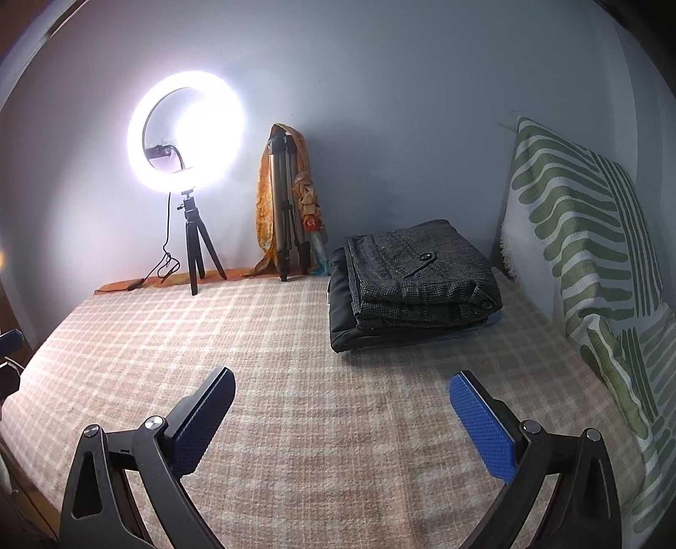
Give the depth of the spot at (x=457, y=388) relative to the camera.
From the viewpoint of this photo, the spot at (x=457, y=388) is 97 mm away.
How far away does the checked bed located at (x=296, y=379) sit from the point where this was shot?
The z-distance from the camera to the checked bed located at (x=296, y=379) is 329 mm.
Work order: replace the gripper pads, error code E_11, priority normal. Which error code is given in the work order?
Error code E_11
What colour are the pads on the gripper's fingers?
The pads are blue.
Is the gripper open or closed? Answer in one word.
Open
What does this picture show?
A robot gripper is over a bed with a checked cover, on which there are a lit ring light on a tripod, a folded tripod, a stack of folded dark clothes and a green and white patterned fabric.
